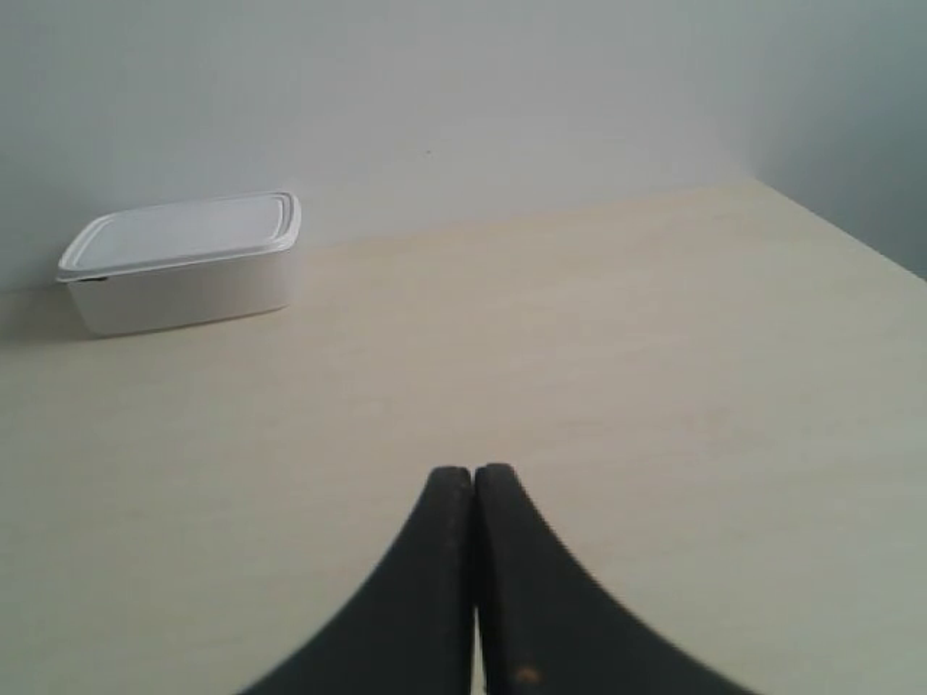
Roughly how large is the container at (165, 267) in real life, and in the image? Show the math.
Actual size ≈ 17.3 cm
Opposite edges: (65, 282), (292, 247)
Size in the image = √((292 − 65)² + (282 − 247)²) = 230 px
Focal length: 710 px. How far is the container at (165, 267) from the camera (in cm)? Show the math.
Depth = focal length × actual size / size in the image = 710 × 17.3 / 230 = 53.4 cm
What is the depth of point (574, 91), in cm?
66.3
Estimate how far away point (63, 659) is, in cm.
32.0
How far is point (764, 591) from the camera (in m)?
0.32
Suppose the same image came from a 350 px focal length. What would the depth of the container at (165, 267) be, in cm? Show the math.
Depth = focal length × actual size / size in the image = 350 × 17.3 / 230 = 26.3 cm
